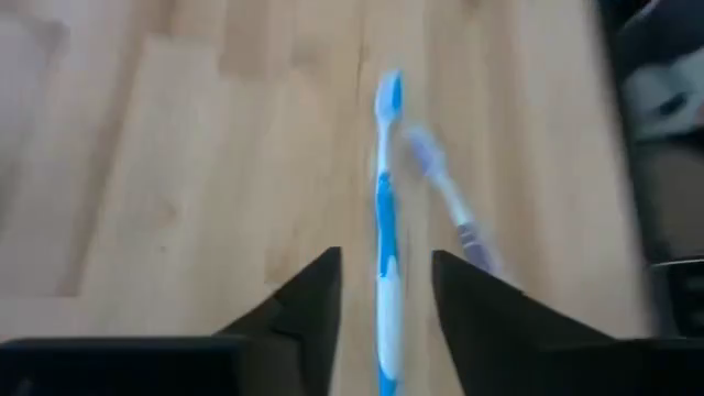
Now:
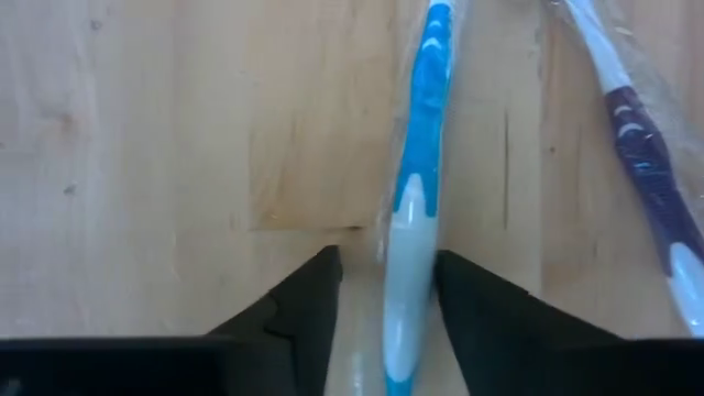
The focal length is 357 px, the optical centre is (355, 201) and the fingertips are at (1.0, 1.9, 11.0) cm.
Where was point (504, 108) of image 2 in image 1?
[407, 230]
